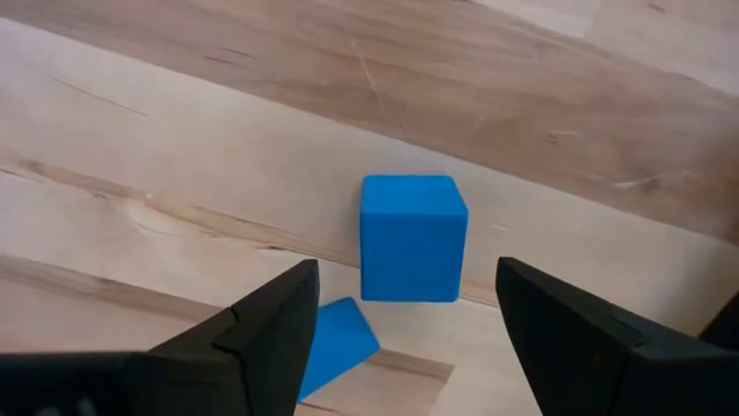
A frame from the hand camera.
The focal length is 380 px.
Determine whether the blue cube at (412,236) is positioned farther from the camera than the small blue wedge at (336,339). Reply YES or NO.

NO

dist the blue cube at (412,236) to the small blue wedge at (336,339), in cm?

7.0 cm

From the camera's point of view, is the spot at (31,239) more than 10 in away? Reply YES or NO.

NO

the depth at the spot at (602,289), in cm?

14.2 cm

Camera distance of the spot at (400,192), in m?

0.113 m

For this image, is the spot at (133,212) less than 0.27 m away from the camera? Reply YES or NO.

YES

